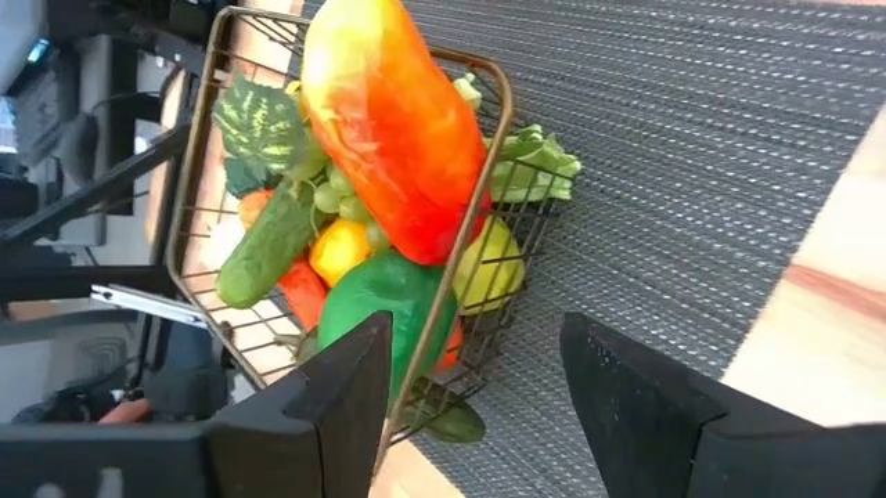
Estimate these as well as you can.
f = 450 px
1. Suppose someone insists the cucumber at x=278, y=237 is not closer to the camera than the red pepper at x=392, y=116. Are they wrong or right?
right
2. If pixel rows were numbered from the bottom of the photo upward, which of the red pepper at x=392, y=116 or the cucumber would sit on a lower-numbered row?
the cucumber
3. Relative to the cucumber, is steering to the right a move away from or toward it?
away from
